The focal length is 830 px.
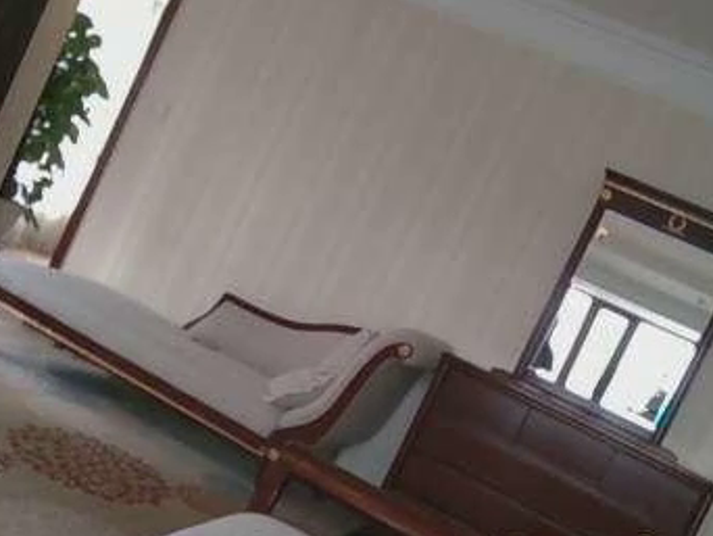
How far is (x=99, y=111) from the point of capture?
492.2 centimetres

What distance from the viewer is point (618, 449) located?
294.7 cm

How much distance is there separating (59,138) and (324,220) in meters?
2.218

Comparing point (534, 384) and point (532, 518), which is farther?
point (534, 384)

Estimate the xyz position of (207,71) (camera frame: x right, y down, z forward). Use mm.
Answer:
(-711, -929, 4154)

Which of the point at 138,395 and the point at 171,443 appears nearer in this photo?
the point at 171,443

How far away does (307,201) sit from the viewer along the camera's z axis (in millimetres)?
3919

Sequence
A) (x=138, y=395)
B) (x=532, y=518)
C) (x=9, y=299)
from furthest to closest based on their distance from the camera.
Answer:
1. (x=138, y=395)
2. (x=9, y=299)
3. (x=532, y=518)

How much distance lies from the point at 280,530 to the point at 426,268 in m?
2.210

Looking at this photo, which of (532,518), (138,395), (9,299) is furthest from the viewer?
(138,395)

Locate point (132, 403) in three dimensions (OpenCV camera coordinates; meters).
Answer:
(-0.988, 0.603, 3.650)

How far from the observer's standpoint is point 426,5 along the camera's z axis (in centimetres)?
390.0

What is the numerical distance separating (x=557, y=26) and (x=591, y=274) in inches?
43.83

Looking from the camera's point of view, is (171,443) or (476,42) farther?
(476,42)

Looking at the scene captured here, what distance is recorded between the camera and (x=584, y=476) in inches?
116.59

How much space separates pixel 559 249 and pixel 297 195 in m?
1.241

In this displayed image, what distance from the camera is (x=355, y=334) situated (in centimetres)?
368.0

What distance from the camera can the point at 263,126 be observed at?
13.240 feet

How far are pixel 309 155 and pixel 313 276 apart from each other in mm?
568

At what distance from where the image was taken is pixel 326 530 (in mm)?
3236

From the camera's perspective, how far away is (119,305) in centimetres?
374.2

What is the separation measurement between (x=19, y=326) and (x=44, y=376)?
0.670 metres

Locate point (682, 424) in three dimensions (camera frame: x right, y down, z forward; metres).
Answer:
(1.360, 0.648, 3.302)
